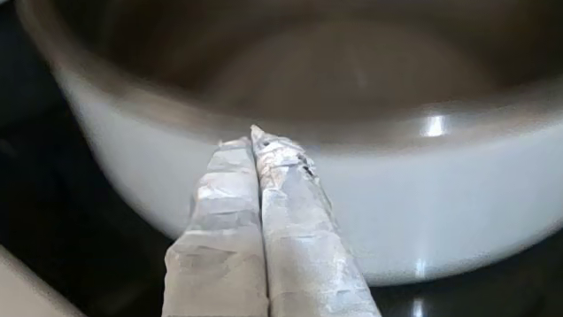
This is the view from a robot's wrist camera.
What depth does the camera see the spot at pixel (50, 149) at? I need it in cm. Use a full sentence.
The distance between the lens and the spot at pixel (50, 149) is 32.8 centimeters.

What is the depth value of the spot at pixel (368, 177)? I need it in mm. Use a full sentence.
The distance from the camera to the spot at pixel (368, 177) is 197 millimeters.

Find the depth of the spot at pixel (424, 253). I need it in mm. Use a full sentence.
From the lens, the spot at pixel (424, 253) is about 241 millimeters away.

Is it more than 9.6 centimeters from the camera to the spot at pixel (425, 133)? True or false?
true

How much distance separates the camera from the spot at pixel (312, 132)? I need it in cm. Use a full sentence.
The z-distance from the camera to the spot at pixel (312, 132) is 18.2 centimeters.

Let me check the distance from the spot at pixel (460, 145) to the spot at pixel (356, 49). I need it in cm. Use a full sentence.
From the spot at pixel (460, 145) to the spot at pixel (356, 49) it is 17.6 centimeters.

